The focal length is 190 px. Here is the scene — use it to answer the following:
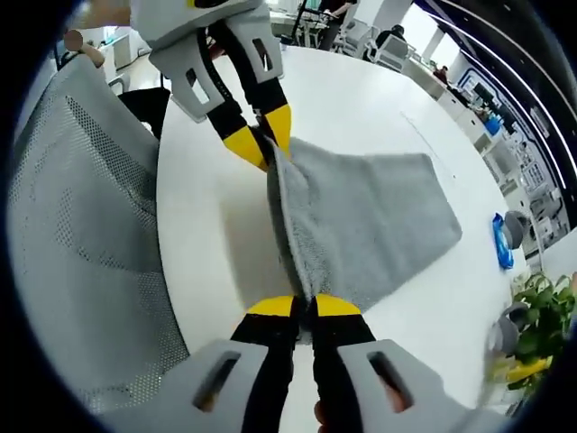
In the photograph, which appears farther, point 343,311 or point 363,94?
point 363,94

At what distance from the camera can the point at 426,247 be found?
8.83 inches

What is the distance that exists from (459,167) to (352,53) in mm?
3174

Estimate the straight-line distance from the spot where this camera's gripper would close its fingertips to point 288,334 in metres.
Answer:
0.06

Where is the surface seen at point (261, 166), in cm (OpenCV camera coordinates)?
(-2.9, -3.5, 14.6)

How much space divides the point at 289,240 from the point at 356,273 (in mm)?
105

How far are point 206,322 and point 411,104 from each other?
786 millimetres

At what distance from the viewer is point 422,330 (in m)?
0.17

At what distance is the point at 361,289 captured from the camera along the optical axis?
182 millimetres

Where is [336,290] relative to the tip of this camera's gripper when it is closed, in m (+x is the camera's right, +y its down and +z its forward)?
(0.026, 0.023, 0.046)

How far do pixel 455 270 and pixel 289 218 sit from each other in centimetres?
30.7

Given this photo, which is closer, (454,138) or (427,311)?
(427,311)

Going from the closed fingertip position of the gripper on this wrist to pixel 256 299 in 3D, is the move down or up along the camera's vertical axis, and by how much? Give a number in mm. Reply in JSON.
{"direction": "down", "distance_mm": 27}

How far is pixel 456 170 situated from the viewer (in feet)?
1.27

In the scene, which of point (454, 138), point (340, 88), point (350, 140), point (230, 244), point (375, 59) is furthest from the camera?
point (375, 59)

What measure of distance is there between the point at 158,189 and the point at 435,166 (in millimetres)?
517

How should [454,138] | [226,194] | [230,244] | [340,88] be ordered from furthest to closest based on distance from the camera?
[454,138] → [340,88] → [226,194] → [230,244]

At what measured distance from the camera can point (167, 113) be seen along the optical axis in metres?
0.24

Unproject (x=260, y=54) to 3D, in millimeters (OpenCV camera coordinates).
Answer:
(-27, -109, 99)

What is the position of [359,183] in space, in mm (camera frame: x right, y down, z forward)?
(81, -36, 243)

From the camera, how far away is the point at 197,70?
8.5cm

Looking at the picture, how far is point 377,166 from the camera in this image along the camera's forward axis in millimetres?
265

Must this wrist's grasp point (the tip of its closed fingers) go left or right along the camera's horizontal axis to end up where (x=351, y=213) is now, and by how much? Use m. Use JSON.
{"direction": "right", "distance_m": 0.051}

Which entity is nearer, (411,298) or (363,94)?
(411,298)

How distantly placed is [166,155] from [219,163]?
0.08 meters

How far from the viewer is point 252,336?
0.209 feet

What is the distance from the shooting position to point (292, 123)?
28.1cm
